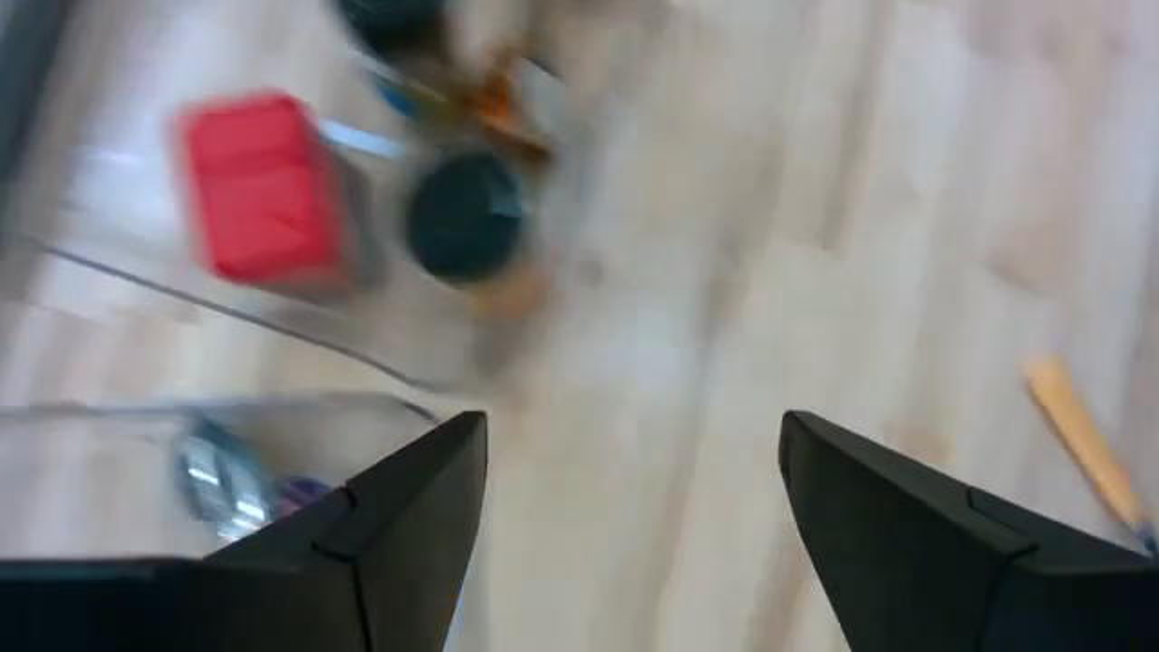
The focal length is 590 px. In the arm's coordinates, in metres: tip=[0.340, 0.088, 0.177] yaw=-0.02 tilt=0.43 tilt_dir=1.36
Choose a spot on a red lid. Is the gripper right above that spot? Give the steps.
Red lid: at (259, 169)
Where the gripper would land: (575, 396)
Error right in the picture ≈ -0.119 m
Error up in the picture ≈ 0.086 m
Picture right, in the arm's axes = (cos(yaw), sin(yaw)) = (cos(-0.02), sin(-0.02)) = (1.000, -0.020)
Picture up, in the arm's axes = (-sin(yaw), cos(yaw)) = (0.020, 1.000)
Move = error right × picture right + error up × picture up = -0.119 × (1.000, -0.020) + 0.086 × (0.020, 1.000) = (-0.117, 0.088) m
Goal = tip + move = (0.340, 0.088) + (-0.117, 0.088) = (0.223, 0.176) m
Length of the move = √((-0.117)² + 0.088²) = 0.146 m
Lined up (within 0.02 m)? 0.146 ≥ 0.02, so no
